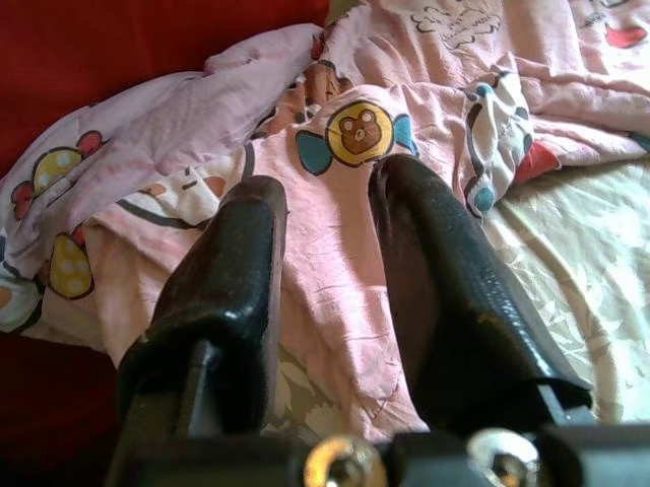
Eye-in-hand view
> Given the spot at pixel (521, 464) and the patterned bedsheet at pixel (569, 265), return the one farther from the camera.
the patterned bedsheet at pixel (569, 265)
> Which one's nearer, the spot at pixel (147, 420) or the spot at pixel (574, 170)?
the spot at pixel (147, 420)
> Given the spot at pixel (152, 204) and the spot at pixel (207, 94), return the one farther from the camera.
the spot at pixel (207, 94)
